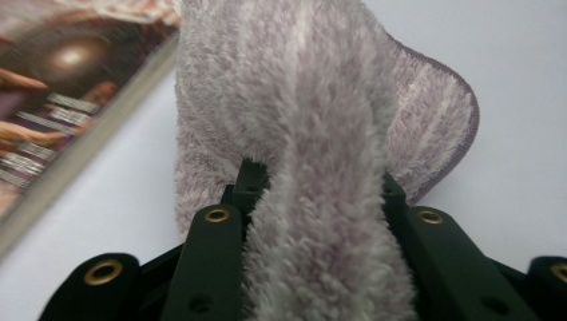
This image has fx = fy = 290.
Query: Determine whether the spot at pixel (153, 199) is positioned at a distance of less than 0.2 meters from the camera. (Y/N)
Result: Y
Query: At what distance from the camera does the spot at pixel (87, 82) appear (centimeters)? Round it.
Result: 18 centimeters
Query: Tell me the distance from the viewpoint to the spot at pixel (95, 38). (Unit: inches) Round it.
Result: 8 inches
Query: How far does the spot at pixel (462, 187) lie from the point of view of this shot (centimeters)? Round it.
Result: 15 centimeters
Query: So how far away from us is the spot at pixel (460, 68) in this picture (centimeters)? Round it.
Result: 20 centimeters
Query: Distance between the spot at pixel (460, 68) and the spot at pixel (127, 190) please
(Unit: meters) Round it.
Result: 0.22 meters
